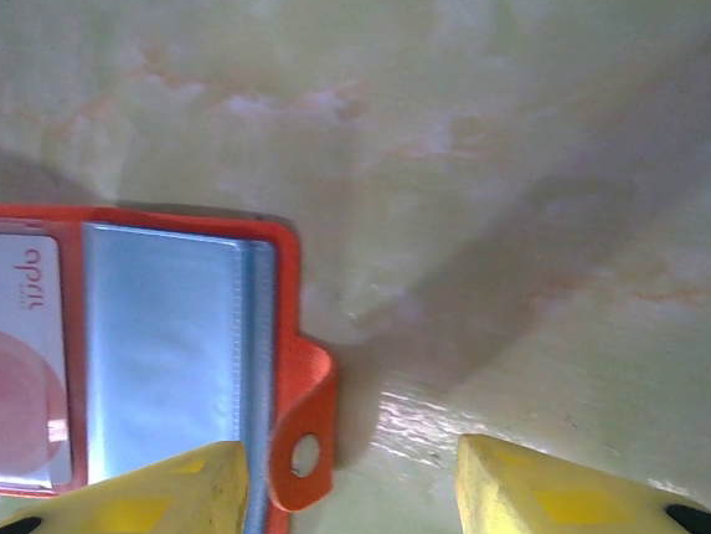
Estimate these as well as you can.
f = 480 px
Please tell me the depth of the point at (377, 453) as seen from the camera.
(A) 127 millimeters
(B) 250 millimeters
(A)

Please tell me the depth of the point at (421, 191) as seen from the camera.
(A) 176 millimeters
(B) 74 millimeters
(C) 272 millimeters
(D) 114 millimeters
(D)

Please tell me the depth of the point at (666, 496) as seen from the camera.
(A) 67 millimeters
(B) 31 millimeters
(A)

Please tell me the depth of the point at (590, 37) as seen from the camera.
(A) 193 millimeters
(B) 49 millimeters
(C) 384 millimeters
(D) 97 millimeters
(D)

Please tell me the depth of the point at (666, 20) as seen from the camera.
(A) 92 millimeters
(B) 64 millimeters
(A)

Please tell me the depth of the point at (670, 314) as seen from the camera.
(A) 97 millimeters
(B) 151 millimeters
(A)

